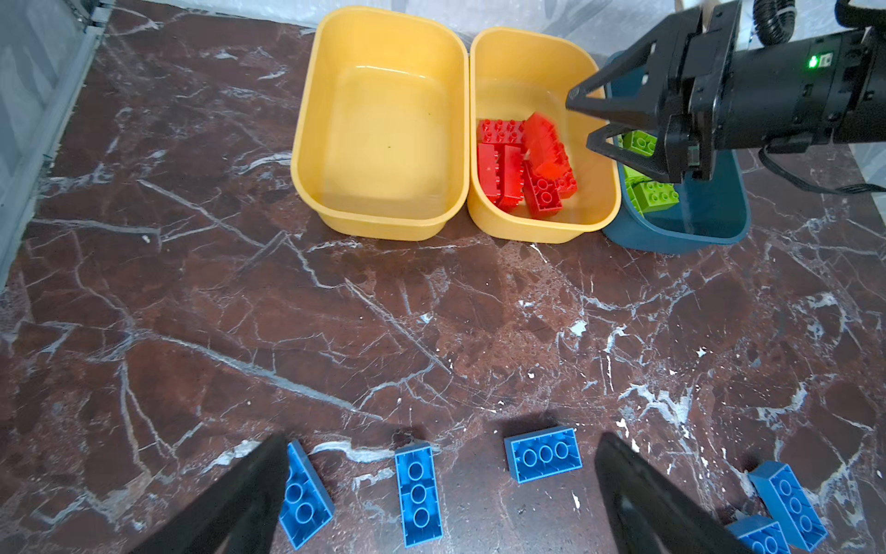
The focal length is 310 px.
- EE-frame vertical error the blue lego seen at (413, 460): down 168 millimetres
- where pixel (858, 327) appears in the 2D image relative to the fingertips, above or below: above
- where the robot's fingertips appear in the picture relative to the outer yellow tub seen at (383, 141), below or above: below
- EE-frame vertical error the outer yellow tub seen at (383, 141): up 55 millimetres
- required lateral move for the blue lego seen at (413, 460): left
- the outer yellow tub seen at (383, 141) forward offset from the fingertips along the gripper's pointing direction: 338 millimetres
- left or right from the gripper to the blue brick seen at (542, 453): right
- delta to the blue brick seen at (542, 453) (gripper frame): right 98 millimetres, down 183 millimetres and forward 129 millimetres
